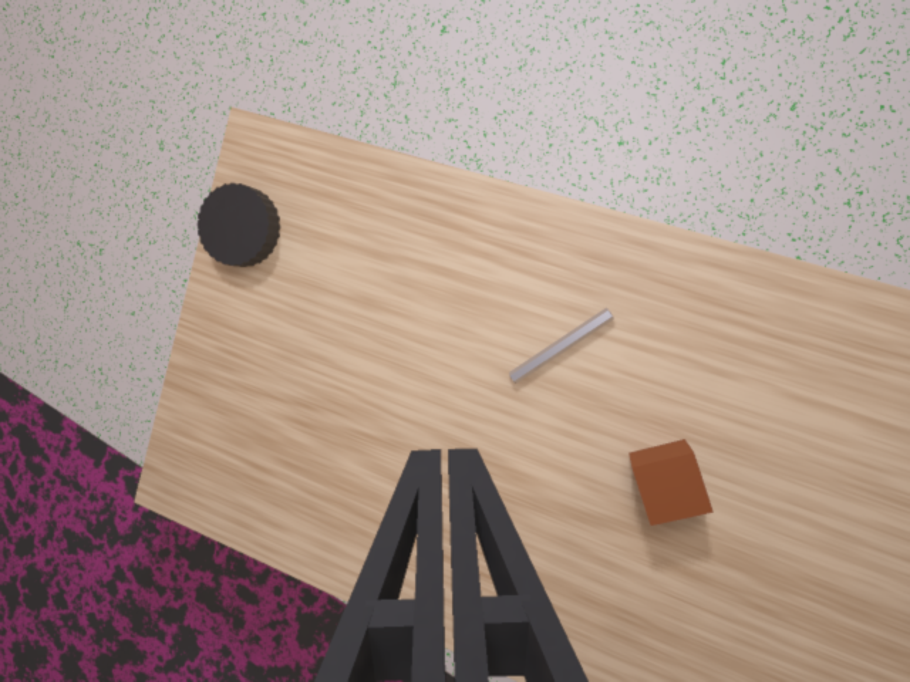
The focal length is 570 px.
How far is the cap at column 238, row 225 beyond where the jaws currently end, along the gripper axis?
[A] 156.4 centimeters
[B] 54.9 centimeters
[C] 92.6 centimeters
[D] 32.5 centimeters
D
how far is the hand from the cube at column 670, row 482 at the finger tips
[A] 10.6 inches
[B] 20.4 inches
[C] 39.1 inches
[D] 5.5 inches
A
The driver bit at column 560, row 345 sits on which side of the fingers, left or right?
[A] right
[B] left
A
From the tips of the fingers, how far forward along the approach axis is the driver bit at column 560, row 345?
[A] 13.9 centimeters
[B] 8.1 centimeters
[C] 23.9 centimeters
C
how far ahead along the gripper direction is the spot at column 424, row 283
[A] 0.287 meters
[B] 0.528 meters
A
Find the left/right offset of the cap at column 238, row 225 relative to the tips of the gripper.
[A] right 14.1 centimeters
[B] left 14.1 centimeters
B
